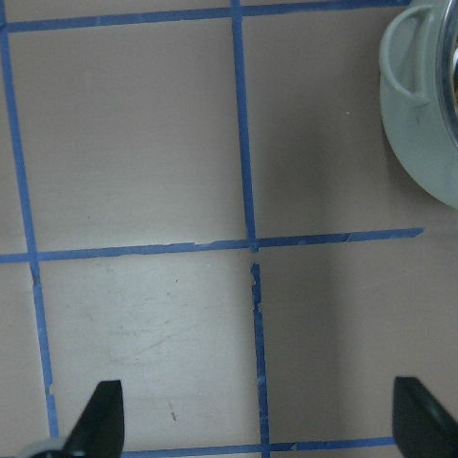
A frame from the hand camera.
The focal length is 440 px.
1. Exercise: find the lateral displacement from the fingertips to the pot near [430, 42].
right: 14.3 centimetres
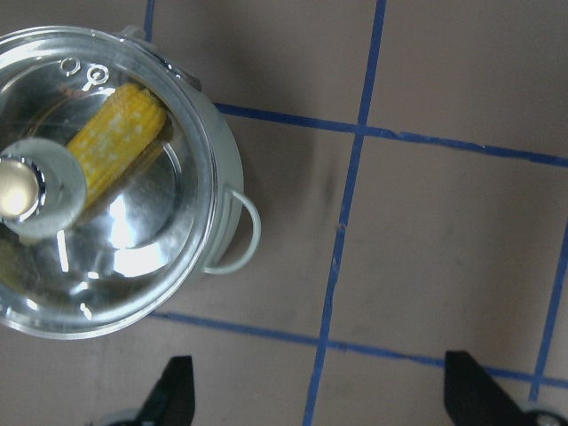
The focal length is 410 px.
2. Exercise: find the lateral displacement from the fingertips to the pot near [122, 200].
left: 17.0 centimetres
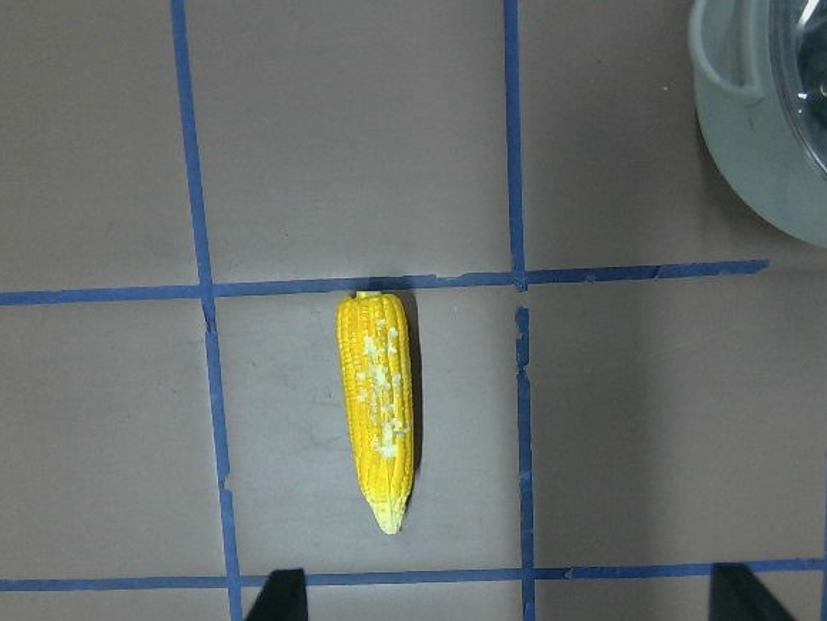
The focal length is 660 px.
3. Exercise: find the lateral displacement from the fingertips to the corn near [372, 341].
left: 6.9 centimetres
